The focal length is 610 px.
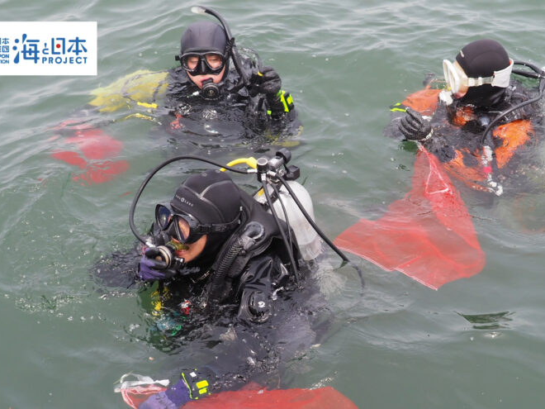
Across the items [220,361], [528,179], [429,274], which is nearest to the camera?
[220,361]

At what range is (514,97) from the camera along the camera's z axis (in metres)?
5.72

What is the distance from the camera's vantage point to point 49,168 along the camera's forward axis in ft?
19.6

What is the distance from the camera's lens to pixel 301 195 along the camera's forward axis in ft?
13.5

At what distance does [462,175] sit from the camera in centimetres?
558

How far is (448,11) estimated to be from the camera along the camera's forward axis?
8.52 m

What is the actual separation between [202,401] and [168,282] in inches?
33.2

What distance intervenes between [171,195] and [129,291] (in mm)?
1386

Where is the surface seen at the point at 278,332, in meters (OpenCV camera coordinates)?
(0.04, 0.81, 3.82)

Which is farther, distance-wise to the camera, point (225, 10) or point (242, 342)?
point (225, 10)

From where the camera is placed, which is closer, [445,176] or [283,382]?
[283,382]

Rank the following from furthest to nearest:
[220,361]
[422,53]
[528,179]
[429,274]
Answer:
[422,53] → [528,179] → [429,274] → [220,361]

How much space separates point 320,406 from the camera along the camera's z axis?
368cm

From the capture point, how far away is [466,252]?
15.9 ft

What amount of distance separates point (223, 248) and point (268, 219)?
0.34m

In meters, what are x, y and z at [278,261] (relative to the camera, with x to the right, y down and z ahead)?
(0.04, 0.36, 3.85)

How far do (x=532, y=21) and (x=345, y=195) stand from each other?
458cm

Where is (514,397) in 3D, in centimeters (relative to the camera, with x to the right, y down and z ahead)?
(153, 122, 375)

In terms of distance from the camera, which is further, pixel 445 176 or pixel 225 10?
pixel 225 10

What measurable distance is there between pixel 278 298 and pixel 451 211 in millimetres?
2063

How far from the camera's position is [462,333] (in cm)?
417

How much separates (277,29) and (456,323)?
17.2 ft

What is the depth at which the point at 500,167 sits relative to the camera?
5.52 meters
